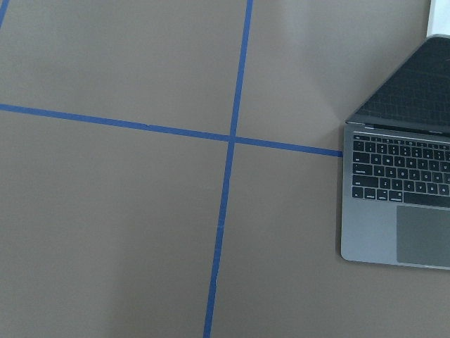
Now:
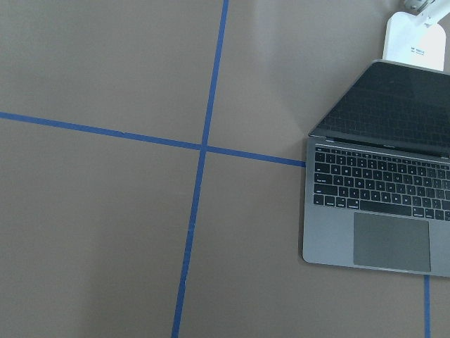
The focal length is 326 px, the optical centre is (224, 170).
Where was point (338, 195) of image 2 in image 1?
[379, 187]
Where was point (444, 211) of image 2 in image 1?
out of view
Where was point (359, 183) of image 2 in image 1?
[402, 173]
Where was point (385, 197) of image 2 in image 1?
[432, 188]
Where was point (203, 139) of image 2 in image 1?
[231, 130]
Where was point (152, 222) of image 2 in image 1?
[180, 218]
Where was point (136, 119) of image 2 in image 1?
[161, 110]
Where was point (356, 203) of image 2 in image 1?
[399, 195]
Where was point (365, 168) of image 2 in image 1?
[409, 157]
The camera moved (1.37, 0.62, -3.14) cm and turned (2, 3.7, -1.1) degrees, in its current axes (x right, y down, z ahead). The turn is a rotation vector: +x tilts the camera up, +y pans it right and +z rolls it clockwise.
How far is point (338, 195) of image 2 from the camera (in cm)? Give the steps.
Same point in image 1: (379, 187)
Lens distortion: small
Without the rotation = (379, 187) rotated by (-2, -3.7, 1.1) degrees = (354, 201)
Disparity in x = 354 − 338 = 16 px
Pixels from centre = 354 − 224 = 130 px
Depth = (focal length × move right − pixels from centre × move ahead) / disparity = (326 × 1.37 − 130 × (-3.14)) / 16 = (446.62 − (-408.2)) / 16 = 854.82 / 16 = 53.4 cm
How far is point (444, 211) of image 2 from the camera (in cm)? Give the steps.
Same point in image 1: out of view, so can't triangulate
Estimated depth ≈ 56.0 cm
